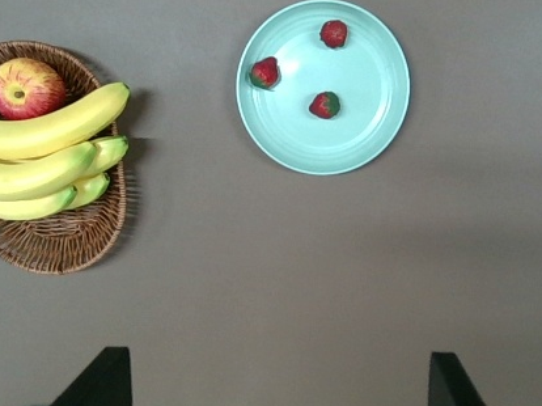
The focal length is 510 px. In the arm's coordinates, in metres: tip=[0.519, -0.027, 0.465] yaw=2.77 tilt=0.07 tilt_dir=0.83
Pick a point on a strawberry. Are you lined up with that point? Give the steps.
Strawberry: pixel (325, 105)
Going straight down, the gripper lands at: (314, 182)
Offset right in the picture ≈ 0.015 m
Offset up in the picture ≈ 0.093 m
Picture right, in the arm's axes = (cos(yaw), sin(yaw)) = (cos(2.77), sin(2.77)) = (-0.932, 0.363)
Picture up, in the arm's axes = (-sin(yaw), cos(yaw)) = (-0.363, -0.932)
Move = offset right × picture right + offset up × picture up = 0.015 × (-0.932, 0.363) + 0.093 × (-0.363, -0.932) = (-0.048, -0.081) m
Goal = tip + move = (0.519, -0.027) + (-0.048, -0.081) = (0.471, -0.108) m
Distance to move = √((-0.048)² + (-0.081)²) = 0.094 m
Lined up (within 0.02 m)? 0.094 ≥ 0.02, so no
